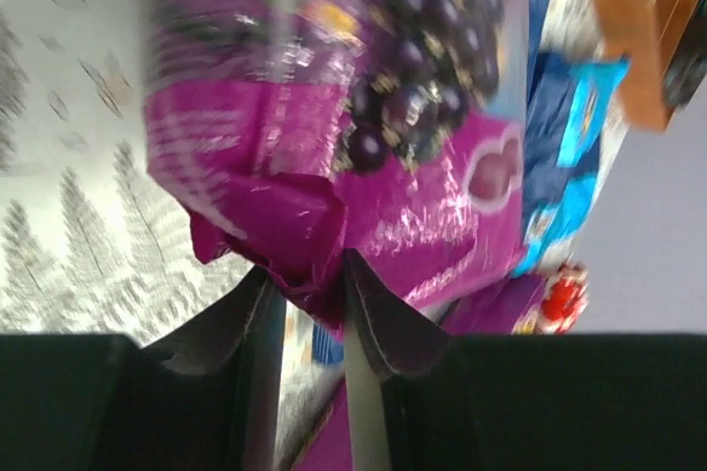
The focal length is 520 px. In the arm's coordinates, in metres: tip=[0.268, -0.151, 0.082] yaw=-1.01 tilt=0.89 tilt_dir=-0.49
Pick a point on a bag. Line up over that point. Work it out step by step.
Bag: pixel (339, 72)
Going straight down, the gripper lands at: (174, 176)
Gap right in the image ≈ 0.003 m
Gap up in the image ≈ 0.052 m
Image right, in the arm's axes = (cos(yaw), sin(yaw)) = (cos(-1.01), sin(-1.01)) = (0.532, -0.847)
Image up, in the arm's axes = (-sin(yaw), cos(yaw)) = (0.847, 0.532)
Move = gap right · image right + gap up · image up = 0.003 · (0.532, -0.847) + 0.052 · (0.847, 0.532) = (0.046, 0.025) m
Goal = tip + move = (0.268, -0.151) + (0.046, 0.025) = (0.314, -0.126) m
Distance to move = √(0.046² + 0.025²) = 0.052 m
Lined up to begin with (within 0.02 m)? 0.052 ≥ 0.02, so no
